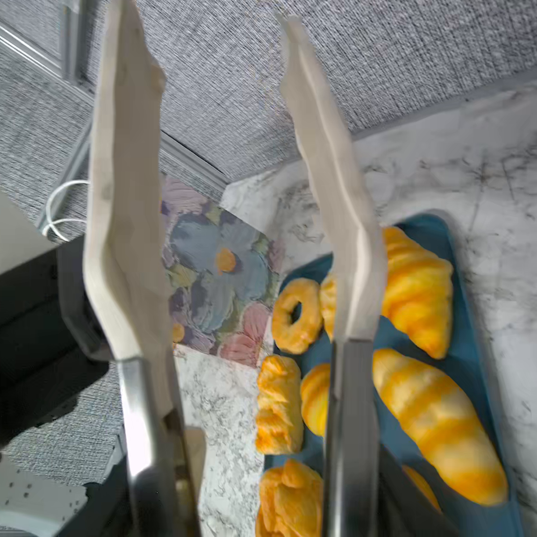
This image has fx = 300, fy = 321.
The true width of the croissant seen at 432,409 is 53 mm.
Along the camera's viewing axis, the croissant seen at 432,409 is 243 mm out.
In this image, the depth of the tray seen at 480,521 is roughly 223 mm.
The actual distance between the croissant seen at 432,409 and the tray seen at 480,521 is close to 75 mm.
